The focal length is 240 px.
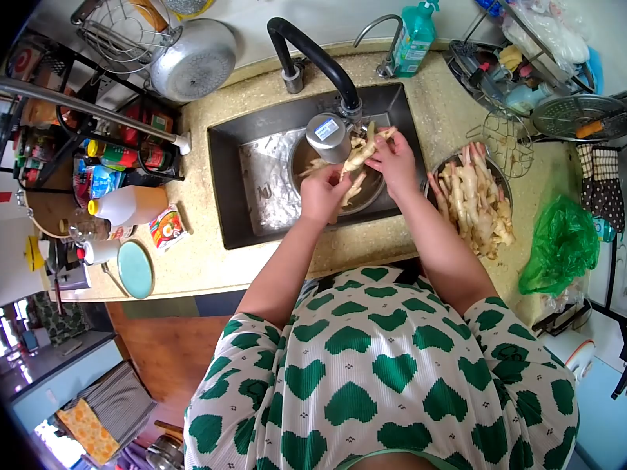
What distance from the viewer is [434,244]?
0.362 meters

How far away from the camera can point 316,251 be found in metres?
0.593

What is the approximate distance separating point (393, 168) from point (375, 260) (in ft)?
0.817

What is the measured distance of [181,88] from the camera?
1.220ft

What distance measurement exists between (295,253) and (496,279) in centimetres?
58.7

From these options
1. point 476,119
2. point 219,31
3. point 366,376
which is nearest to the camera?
point 366,376

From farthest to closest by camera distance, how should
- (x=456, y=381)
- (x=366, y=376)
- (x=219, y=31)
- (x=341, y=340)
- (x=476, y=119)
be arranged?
1. (x=476, y=119)
2. (x=219, y=31)
3. (x=341, y=340)
4. (x=366, y=376)
5. (x=456, y=381)

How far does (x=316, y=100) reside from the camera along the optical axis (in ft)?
1.984

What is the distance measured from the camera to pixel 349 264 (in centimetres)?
58.9

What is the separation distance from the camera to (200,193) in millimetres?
613

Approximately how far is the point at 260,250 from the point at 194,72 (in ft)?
1.469

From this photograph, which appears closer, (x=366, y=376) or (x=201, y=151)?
(x=366, y=376)

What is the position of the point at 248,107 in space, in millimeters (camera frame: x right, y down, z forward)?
(-183, -339, 571)

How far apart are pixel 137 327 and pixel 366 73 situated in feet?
8.100

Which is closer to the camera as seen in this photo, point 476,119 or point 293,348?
point 293,348

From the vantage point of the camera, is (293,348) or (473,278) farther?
(473,278)

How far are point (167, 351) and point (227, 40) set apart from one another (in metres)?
2.328

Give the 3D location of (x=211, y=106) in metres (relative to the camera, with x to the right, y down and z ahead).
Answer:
(-0.305, -0.363, 0.586)

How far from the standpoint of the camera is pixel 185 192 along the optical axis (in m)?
0.619

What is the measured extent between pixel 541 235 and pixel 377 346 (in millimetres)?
709

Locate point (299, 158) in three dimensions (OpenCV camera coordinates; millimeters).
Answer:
(-44, -229, 709)

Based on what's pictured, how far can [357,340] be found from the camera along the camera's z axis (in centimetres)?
24.2

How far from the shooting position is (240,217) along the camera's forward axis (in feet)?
2.781
